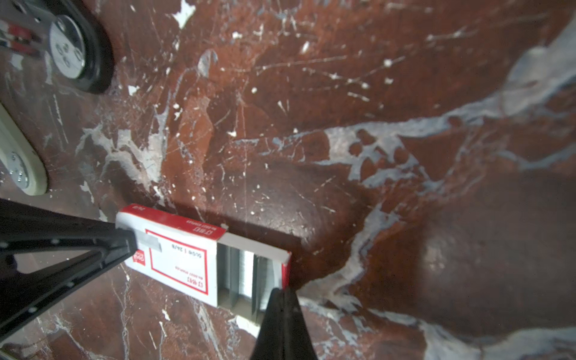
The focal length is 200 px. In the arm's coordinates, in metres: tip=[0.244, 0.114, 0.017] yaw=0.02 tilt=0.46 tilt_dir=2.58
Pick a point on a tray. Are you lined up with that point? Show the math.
Tray: pixel (258, 248)
Spot straight below the gripper: (285, 283)
Gap right in the image ≈ -0.010 m
Gap up in the image ≈ 0.021 m
Image right, in the arm's axes = (cos(yaw), sin(yaw)) = (cos(0.02), sin(0.02)) = (1.000, 0.020)
Image up, in the arm's axes = (-sin(yaw), cos(yaw)) = (-0.020, 1.000)
Move = gap right × image right + gap up × image up = -0.010 × (1.000, 0.020) + 0.021 × (-0.020, 1.000) = (-0.010, 0.021) m
New position = tip + move = (0.244, 0.114) + (-0.010, 0.021) = (0.234, 0.135) m
Length of the move = √((-0.010)² + 0.021²) = 0.023 m
Lined up (within 0.02 m)? 0.023 ≥ 0.02, so no
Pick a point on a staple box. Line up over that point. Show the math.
Staple box: pixel (183, 261)
Spot straight below the gripper: (285, 283)
Gap right in the image ≈ -0.054 m
Gap up in the image ≈ 0.006 m
Image right, in the arm's axes = (cos(yaw), sin(yaw)) = (cos(0.02), sin(0.02)) = (1.000, 0.020)
Image up, in the arm's axes = (-sin(yaw), cos(yaw)) = (-0.020, 1.000)
Move = gap right × image right + gap up × image up = -0.054 × (1.000, 0.020) + 0.006 × (-0.020, 1.000) = (-0.054, 0.005) m
New position = tip + move = (0.244, 0.114) + (-0.054, 0.005) = (0.190, 0.119) m
Length of the move = √((-0.054)² + 0.005²) = 0.054 m
Lined up already (within 0.02 m)? 0.054 ≥ 0.02, so no
